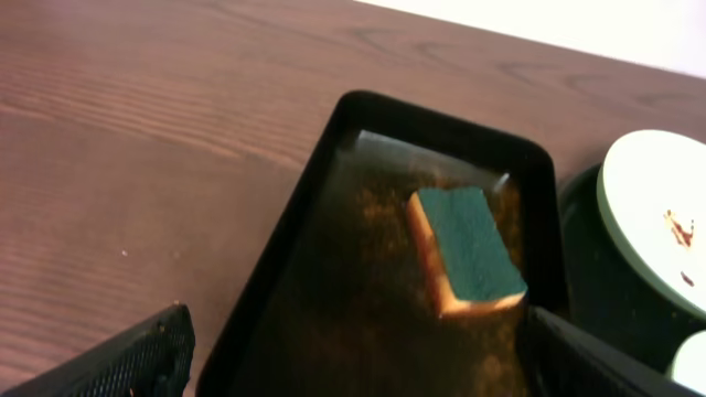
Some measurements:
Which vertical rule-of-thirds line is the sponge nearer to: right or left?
right
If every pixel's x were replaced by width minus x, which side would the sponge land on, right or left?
left
